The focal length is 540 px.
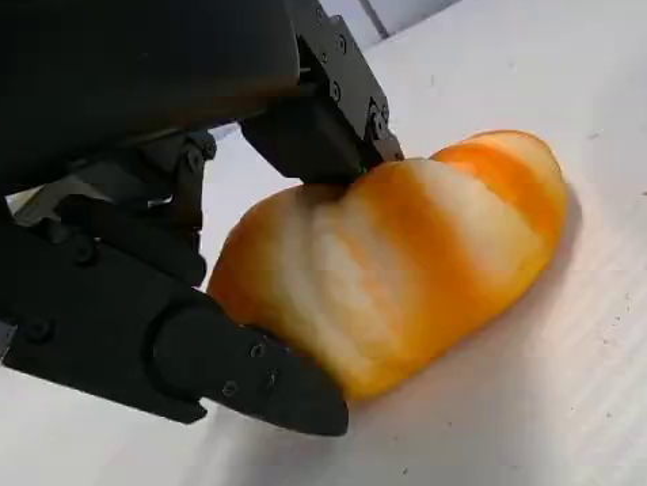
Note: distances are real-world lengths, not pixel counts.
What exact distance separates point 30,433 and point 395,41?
1.266 ft

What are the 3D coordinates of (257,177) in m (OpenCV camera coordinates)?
(-0.049, -0.048, 0.389)

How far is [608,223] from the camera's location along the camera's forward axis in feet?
0.48

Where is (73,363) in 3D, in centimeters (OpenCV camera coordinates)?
(-3.8, 1.9, 8.1)

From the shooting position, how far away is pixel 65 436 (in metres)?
0.26

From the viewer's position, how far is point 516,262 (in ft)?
0.45

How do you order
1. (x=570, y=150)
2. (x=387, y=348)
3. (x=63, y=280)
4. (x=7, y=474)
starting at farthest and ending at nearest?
(x=7, y=474)
(x=570, y=150)
(x=387, y=348)
(x=63, y=280)

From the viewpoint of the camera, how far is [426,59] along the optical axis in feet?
1.18

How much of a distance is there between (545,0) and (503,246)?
0.792ft

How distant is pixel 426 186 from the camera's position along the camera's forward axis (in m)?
0.13

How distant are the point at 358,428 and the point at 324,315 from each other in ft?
0.12

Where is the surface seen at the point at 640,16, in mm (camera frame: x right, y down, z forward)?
(138, -99, 231)

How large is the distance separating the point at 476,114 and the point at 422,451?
17.3 cm

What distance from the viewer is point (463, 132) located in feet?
0.81

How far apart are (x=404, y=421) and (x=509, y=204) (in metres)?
0.06

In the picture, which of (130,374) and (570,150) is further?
(570,150)

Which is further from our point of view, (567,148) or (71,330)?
(567,148)

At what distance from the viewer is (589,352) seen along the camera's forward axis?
120mm

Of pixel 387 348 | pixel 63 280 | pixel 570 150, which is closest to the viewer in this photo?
pixel 63 280

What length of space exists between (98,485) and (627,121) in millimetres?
231

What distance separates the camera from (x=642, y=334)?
115 mm

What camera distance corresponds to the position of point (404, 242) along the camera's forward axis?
5.14 inches
